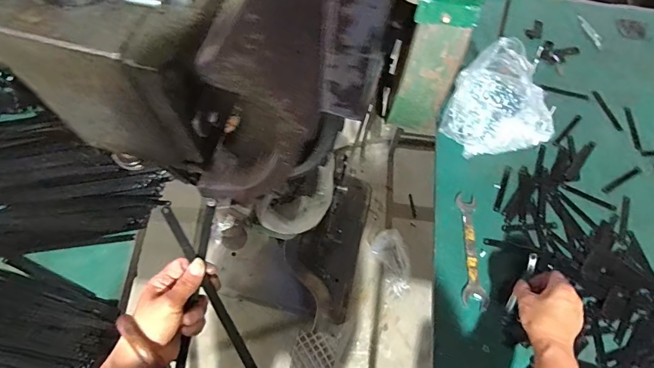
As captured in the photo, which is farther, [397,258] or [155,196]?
[397,258]

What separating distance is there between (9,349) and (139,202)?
1.115 ft

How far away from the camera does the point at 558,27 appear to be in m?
0.913

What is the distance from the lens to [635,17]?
0.947 metres

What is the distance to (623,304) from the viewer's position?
2.171ft

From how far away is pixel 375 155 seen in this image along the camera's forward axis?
1689 mm

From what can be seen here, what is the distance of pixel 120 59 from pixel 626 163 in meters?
0.916

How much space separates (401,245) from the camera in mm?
1539

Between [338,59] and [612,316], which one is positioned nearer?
[338,59]

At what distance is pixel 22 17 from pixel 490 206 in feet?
2.331

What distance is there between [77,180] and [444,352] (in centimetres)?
76.5

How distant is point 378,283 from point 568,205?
0.855m

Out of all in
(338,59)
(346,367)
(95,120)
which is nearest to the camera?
(338,59)

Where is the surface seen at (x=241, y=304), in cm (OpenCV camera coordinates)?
(-30.2, 42.7, 139.8)

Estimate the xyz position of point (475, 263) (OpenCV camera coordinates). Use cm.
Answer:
(25.3, 13.5, 67.1)

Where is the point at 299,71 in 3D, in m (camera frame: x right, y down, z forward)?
(-0.011, -0.044, 0.154)

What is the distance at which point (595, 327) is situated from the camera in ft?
2.109

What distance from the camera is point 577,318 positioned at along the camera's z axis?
0.505m

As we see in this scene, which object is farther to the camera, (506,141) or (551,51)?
(551,51)

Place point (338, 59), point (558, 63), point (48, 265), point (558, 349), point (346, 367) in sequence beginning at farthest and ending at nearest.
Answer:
1. point (346, 367)
2. point (558, 63)
3. point (48, 265)
4. point (558, 349)
5. point (338, 59)

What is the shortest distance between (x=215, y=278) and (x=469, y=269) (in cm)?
42.7

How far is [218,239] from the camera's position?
52.0cm

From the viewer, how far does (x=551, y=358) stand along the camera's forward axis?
0.462 m
